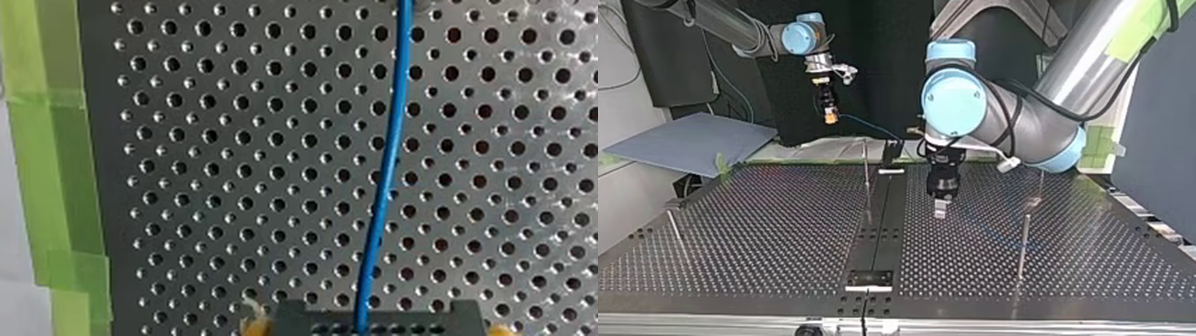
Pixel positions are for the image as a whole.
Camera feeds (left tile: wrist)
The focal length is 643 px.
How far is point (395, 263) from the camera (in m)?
0.397
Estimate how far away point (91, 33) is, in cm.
37.3
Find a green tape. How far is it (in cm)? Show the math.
Pixel: (50, 191)
Endpoints: (27, 236), (100, 227)
Span in the image = √((100 - 27)² + (236 - 227)²) = 74 px
True span ≈ 4.9 cm
Depth = focal length · true span / span in the image = 643 · 4.9 / 74 = 42.6 cm
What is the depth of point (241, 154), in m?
0.386
